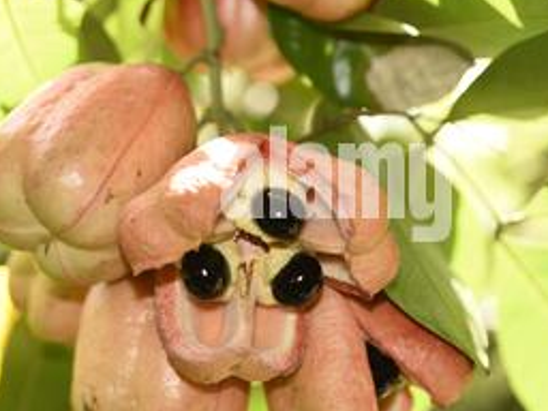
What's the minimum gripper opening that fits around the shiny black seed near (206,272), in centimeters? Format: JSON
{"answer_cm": 1.7}

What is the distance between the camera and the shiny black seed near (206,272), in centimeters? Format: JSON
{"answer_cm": 80.3}

